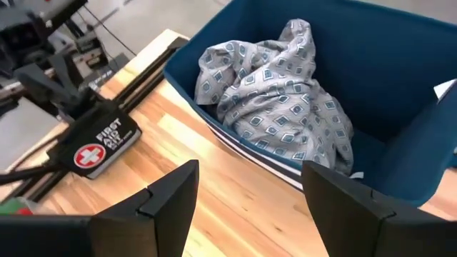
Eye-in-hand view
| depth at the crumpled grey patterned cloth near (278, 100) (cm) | 37 |
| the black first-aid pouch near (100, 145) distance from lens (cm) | 54 |
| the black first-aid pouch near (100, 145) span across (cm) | 18 |
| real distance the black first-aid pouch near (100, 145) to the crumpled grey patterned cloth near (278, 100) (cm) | 43 |
